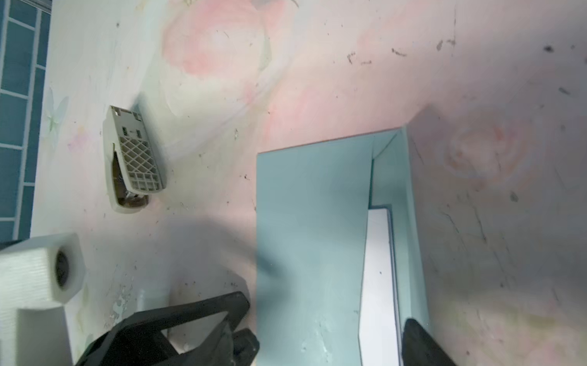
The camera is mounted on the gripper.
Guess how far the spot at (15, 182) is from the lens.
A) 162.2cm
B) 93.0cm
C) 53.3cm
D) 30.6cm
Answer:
C
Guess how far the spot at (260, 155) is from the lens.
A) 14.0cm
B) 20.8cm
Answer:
B
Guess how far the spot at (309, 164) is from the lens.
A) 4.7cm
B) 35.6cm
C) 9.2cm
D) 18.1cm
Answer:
D
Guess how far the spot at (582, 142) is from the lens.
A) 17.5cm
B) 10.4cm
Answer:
B
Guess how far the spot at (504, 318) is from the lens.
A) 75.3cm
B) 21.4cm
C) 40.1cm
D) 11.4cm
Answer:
D
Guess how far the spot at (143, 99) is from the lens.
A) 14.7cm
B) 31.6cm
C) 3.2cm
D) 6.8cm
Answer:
B
